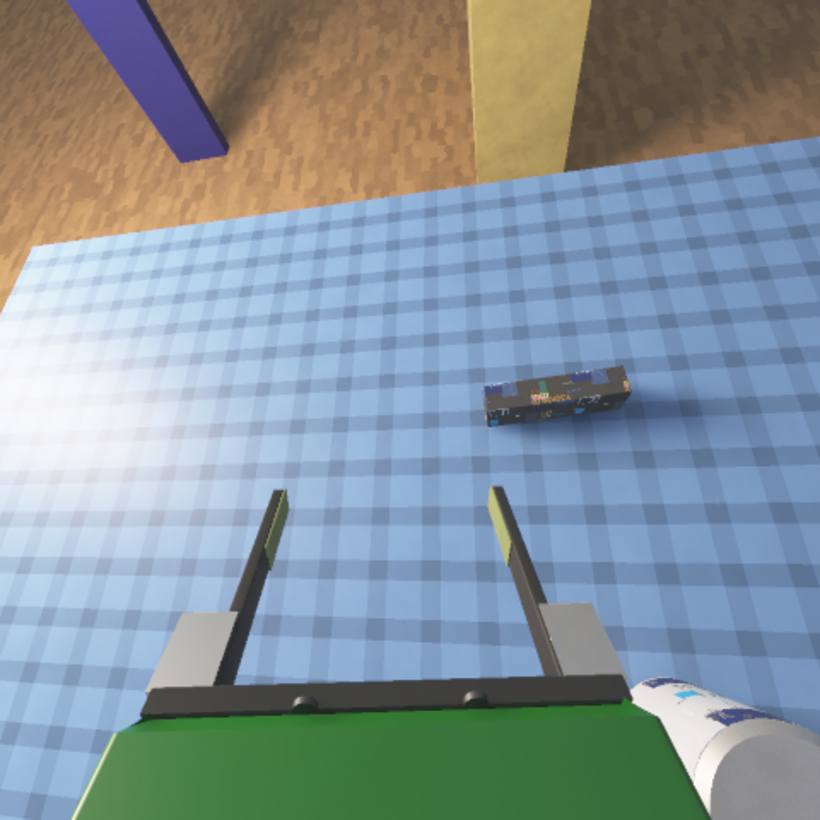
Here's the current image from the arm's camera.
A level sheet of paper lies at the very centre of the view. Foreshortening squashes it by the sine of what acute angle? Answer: 64°
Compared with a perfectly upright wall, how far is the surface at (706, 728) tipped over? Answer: 0°
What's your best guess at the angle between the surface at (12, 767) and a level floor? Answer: 0°
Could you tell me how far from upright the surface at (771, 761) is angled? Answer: 90°
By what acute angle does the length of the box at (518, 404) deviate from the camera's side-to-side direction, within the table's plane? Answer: 4°
